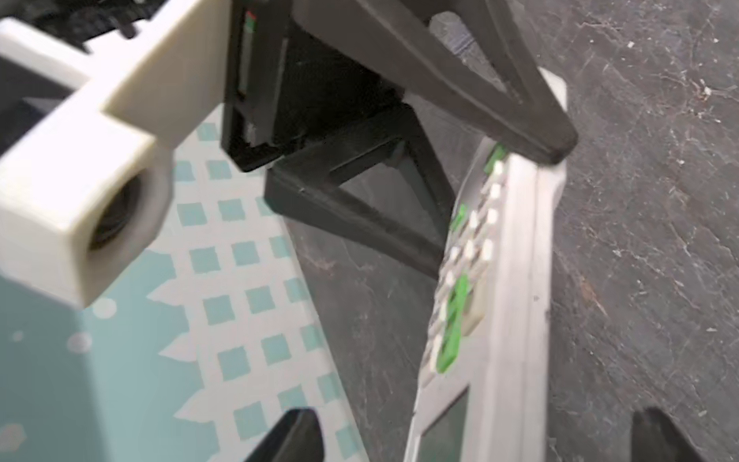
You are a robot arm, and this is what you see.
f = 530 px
* **the point at (352, 147) depth estimate:** 0.206 m
* **the point at (658, 96) depth estimate:** 0.336 m
* **the point at (106, 385) depth estimate:** 0.588 m
* **the point at (249, 439) depth estimate:** 0.623 m
* **the point at (468, 311) depth estimate:** 0.123 m
* **the point at (680, 80) depth estimate:** 0.323 m
